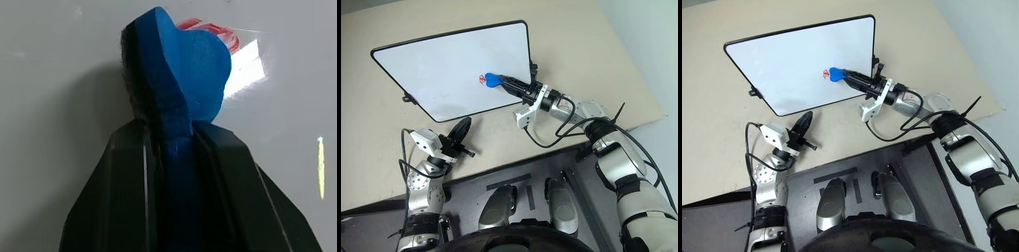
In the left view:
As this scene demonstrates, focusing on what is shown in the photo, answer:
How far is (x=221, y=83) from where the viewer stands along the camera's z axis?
0.112 m

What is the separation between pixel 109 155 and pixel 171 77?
2.8 cm

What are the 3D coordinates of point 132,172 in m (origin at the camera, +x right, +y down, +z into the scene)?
(-0.007, 0.009, 0.073)

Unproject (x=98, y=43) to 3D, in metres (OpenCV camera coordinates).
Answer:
(-0.023, -0.027, 0.124)

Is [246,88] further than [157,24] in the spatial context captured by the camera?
Yes

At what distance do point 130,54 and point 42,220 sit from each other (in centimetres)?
5.2

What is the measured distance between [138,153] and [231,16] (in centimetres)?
8.3

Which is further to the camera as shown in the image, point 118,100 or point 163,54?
point 118,100

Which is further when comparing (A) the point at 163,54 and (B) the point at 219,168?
(A) the point at 163,54

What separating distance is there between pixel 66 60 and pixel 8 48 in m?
0.019

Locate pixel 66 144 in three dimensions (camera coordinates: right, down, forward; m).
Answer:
(-0.030, 0.006, 0.113)

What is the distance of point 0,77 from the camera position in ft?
0.377

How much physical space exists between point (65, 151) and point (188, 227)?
49 mm

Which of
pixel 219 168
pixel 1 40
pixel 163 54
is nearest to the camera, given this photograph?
pixel 219 168

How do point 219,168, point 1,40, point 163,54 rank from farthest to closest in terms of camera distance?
point 1,40 > point 163,54 > point 219,168

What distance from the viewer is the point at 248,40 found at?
0.461 ft

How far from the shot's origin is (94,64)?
122 mm

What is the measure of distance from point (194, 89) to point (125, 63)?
2.0 centimetres

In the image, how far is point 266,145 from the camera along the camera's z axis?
0.133 meters

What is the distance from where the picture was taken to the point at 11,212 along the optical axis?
0.105 m

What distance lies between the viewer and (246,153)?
79 millimetres

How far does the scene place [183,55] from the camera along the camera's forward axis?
10.6 centimetres

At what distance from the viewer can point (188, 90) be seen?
0.102m
